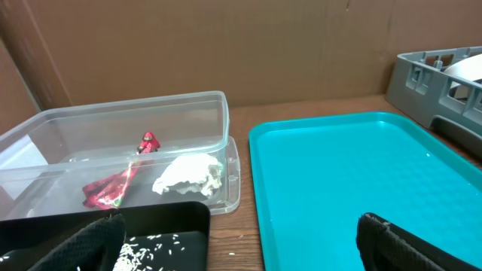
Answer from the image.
Prompt: Would the hand remain short of the black tray at (176, 221) following a 0.21 metres forward move along its axis?
Response: no

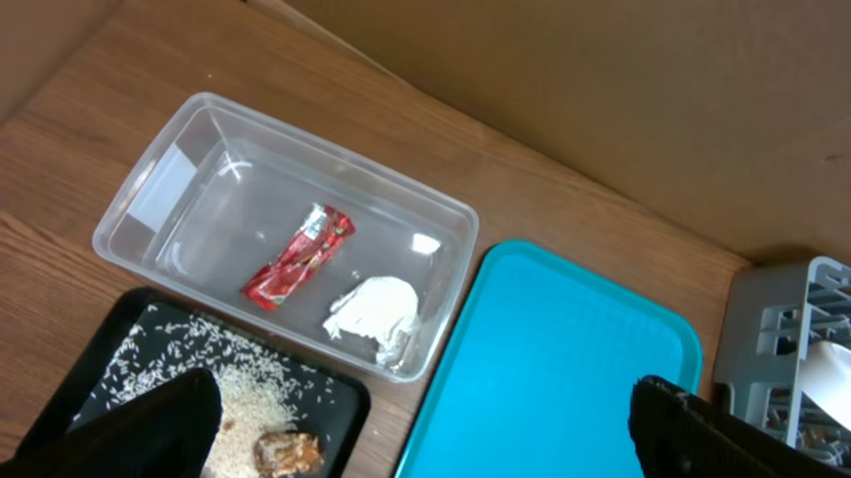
Prompt: Would the hand remain short of the red wrapper at (326, 227) following a 0.2 metres forward move along its axis?
Response: yes

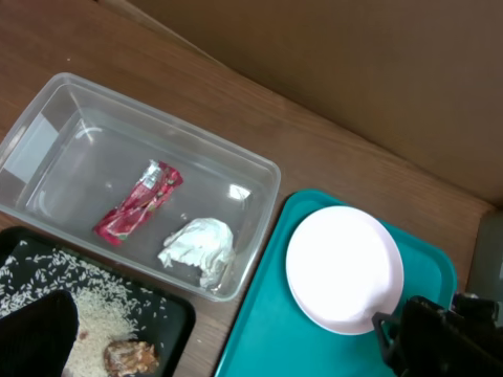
Prompt: Would the hand remain short of the red wrapper at (160, 179) following a 0.2 metres forward move along its axis?
Response: yes

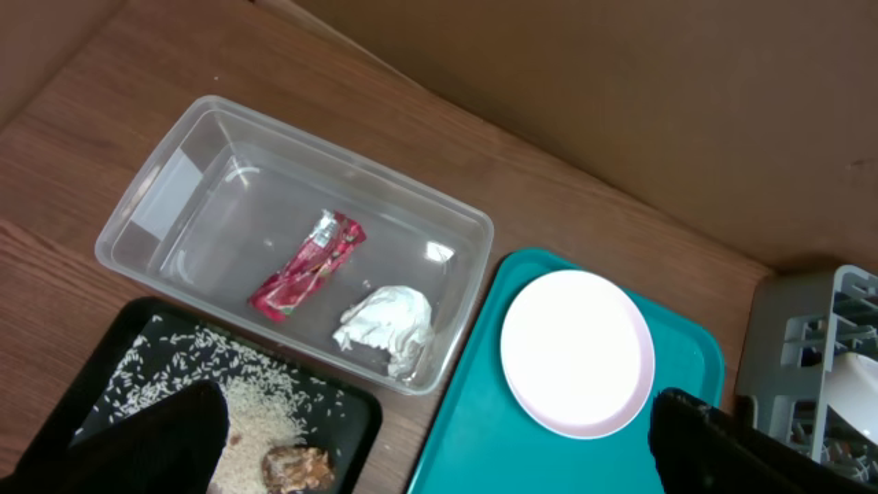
Prompt: Would the hand remain short of the red wrapper at (336, 235) following a 0.56 metres forward move along its axis?
Response: no

